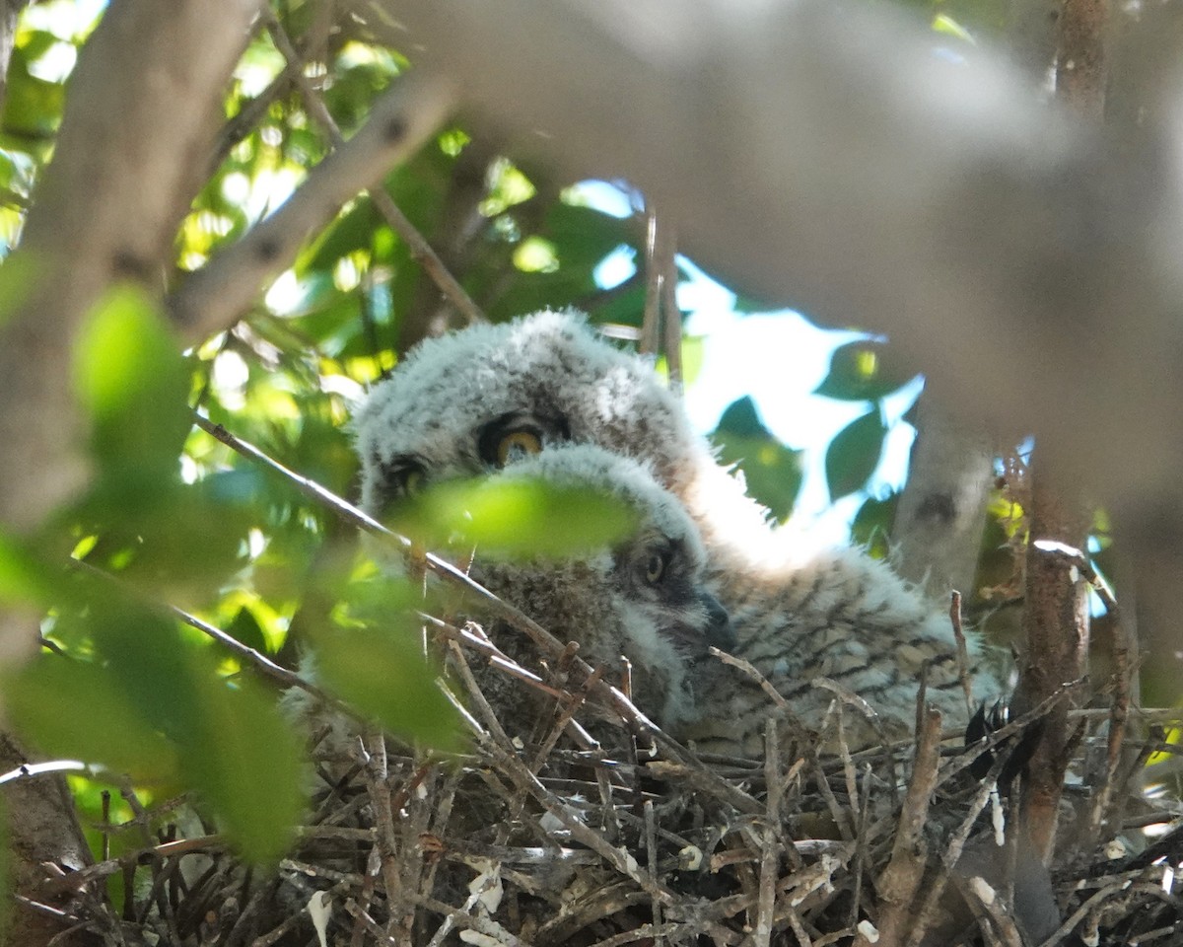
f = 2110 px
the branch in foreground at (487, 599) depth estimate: 0.70 m
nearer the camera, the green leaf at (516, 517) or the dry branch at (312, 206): the green leaf
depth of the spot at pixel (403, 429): 1.16 m
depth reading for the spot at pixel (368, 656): 0.53 m
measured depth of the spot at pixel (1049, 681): 0.76 m
